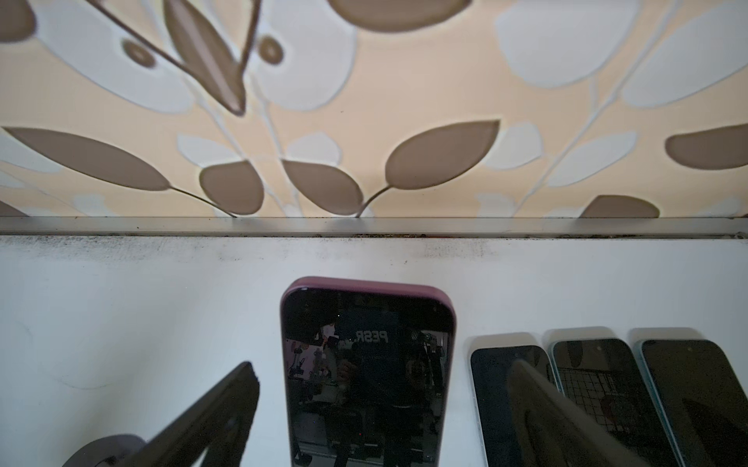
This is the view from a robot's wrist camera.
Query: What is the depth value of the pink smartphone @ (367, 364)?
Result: Somewhere near 10.8 centimeters.
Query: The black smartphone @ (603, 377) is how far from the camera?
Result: Roughly 22.6 centimeters from the viewpoint.
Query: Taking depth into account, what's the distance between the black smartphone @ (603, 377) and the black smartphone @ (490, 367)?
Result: I get 9.5 centimeters.
